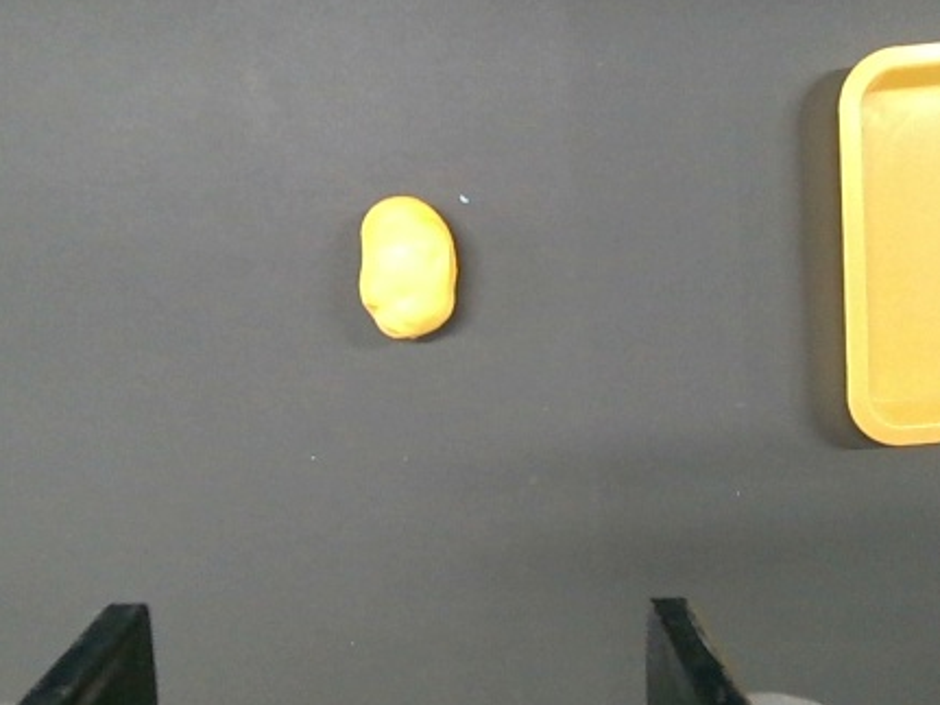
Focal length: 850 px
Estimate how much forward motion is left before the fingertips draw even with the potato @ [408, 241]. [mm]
394

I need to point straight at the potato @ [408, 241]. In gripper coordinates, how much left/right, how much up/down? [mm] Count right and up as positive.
-21, 90

